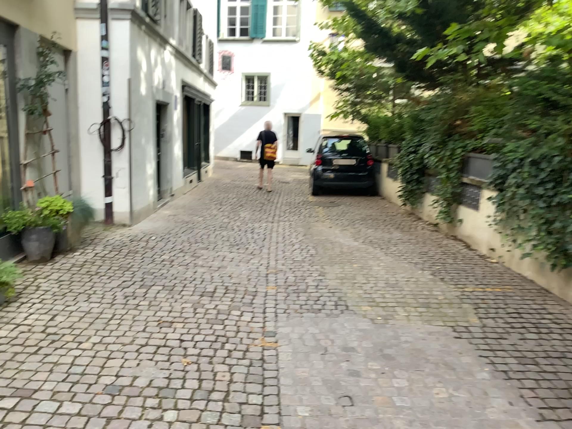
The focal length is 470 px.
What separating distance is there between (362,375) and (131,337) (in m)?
1.57

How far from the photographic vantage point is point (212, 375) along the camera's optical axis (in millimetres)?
2828

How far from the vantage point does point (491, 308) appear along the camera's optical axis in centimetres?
413

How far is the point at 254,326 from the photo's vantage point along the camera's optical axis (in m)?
3.59

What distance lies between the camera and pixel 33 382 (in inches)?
101

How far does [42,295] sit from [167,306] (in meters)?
1.04

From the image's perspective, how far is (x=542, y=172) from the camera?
452 cm

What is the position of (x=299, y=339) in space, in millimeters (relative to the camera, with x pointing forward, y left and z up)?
(3393, -129, -894)

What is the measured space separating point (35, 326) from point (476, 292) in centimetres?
379

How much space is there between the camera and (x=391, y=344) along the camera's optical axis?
3346mm

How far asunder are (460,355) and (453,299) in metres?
1.22

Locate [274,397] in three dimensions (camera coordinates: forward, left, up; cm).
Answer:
(262, 4, -101)

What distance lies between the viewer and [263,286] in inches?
179

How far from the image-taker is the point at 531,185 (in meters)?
4.74

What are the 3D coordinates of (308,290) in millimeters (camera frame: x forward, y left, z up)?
(4465, -254, -713)

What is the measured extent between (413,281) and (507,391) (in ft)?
6.97

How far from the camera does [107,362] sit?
289cm
